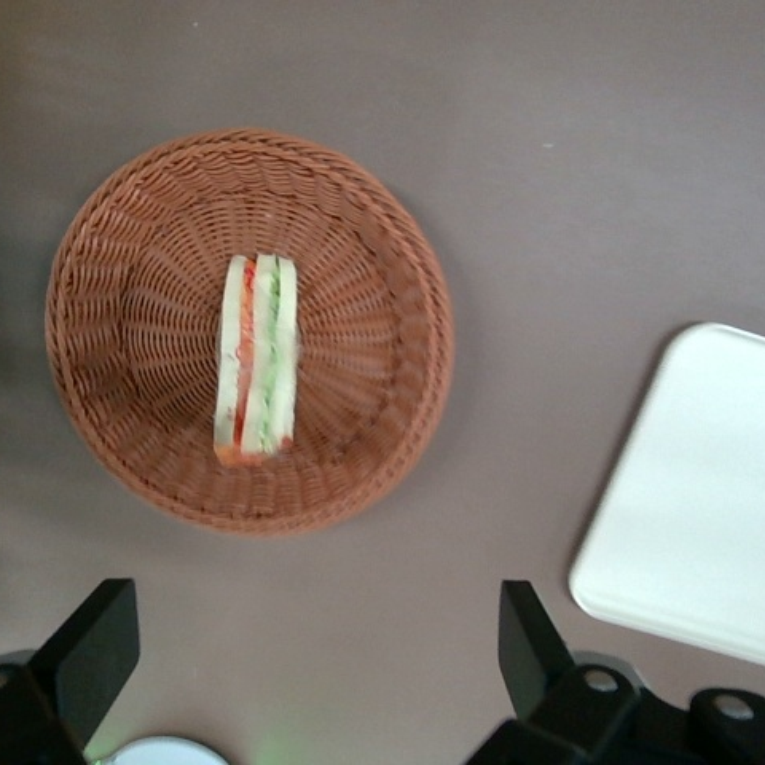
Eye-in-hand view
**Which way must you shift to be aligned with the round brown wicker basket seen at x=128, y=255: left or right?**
Left.

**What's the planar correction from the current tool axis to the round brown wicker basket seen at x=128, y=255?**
Left 17.0 centimetres; up 10.3 centimetres.

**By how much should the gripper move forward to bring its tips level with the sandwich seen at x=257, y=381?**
~24.6 centimetres.

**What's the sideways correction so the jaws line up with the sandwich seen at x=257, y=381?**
Left 5.9 centimetres.

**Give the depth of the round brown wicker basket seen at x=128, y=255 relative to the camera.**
~46.9 centimetres.

